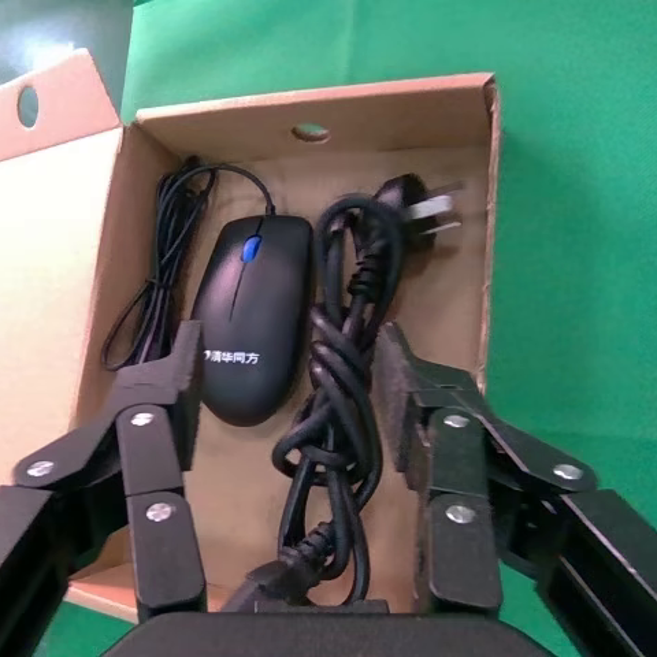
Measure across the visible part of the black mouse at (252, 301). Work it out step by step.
Actual size ≈ 10.1 cm
Edges: (229, 424), (268, 217)
Size in pixels = √((268 - 229)² + (424 - 217)²) = 211 px
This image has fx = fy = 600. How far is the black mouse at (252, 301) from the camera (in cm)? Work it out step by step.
Depth = focal length × actual size / size in pixels = 600 × 10.1 / 211 = 28.7 cm
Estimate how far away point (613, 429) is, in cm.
23.5
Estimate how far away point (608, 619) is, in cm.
8.9
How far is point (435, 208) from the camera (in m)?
0.25
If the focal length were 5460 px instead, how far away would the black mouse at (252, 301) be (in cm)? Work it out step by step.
Depth = focal length × actual size / size in pixels = 5460 × 10.1 / 211 = 261.4 cm
